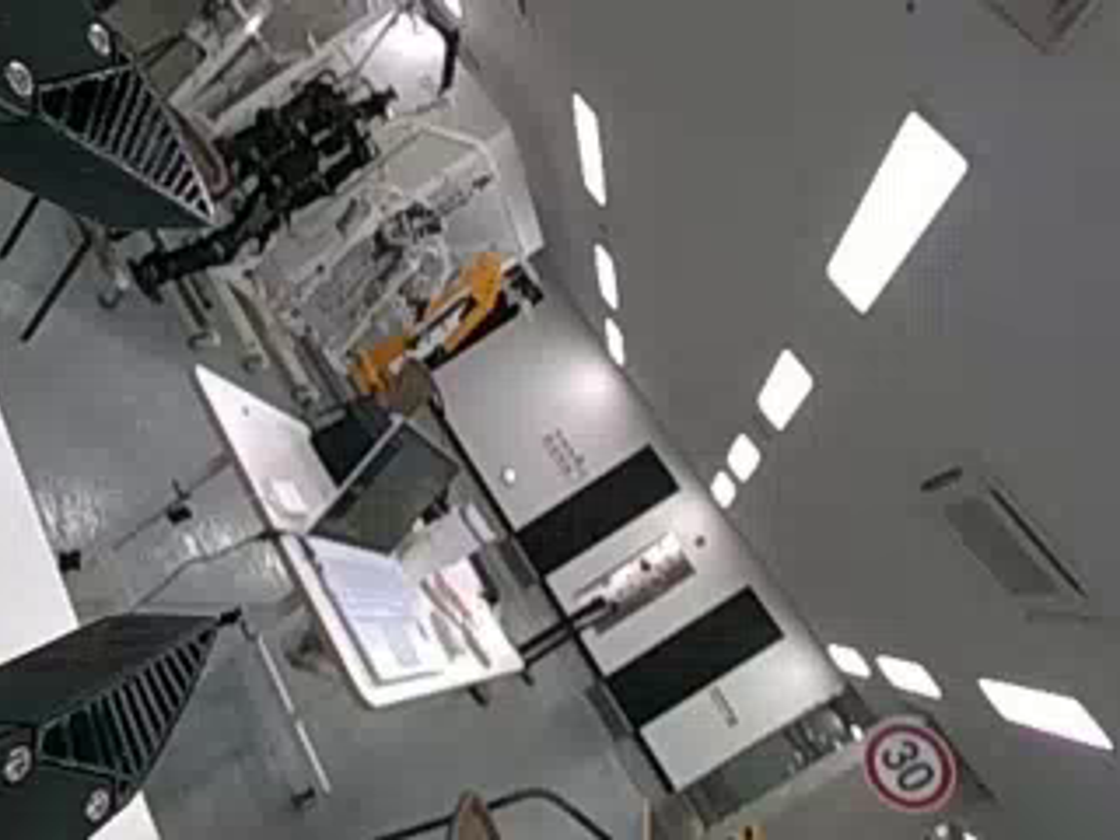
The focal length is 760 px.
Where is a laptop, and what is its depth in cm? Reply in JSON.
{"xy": [386, 495], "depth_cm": 126.6}
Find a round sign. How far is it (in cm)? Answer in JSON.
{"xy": [908, 754], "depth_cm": 405.2}
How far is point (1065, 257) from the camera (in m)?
2.323
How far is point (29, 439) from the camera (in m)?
1.991
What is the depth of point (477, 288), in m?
6.367
